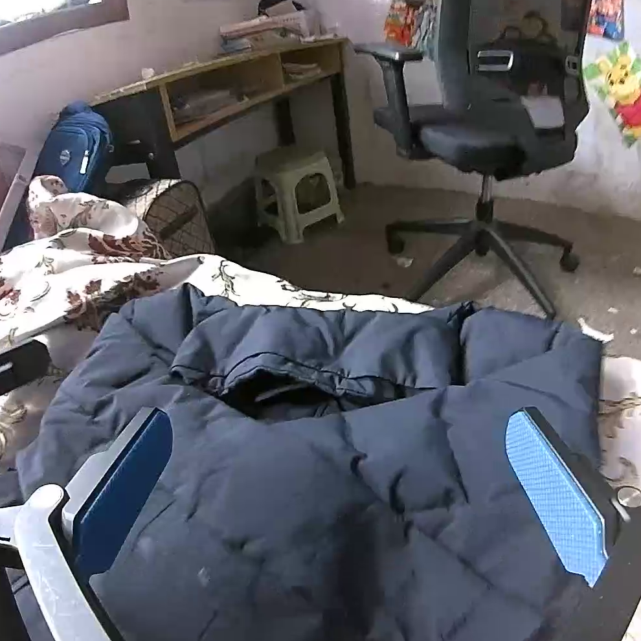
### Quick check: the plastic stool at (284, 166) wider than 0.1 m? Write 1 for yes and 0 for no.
1

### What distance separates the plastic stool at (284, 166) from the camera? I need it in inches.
53.6

